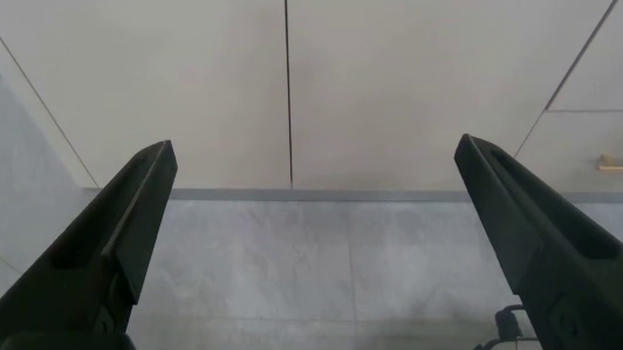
Query: What's the distance to point 86,131 from the camera position in cm? Just the number.
Result: 60
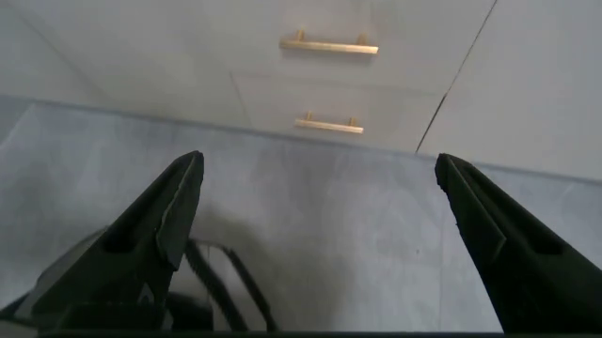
Query: What's the distance to point 145,53 from the camera position in cm? Just the number.
Result: 58
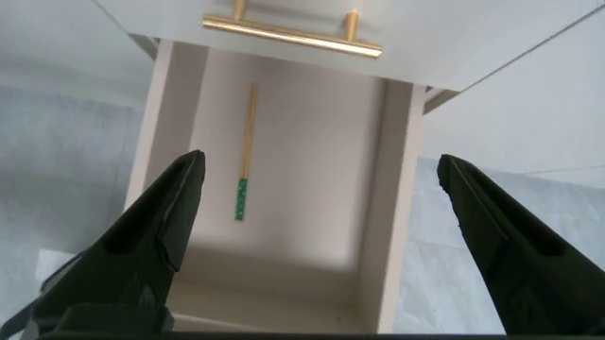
Query: What's the distance to point 189,71 from the camera position in cm? Just the number.
Result: 46
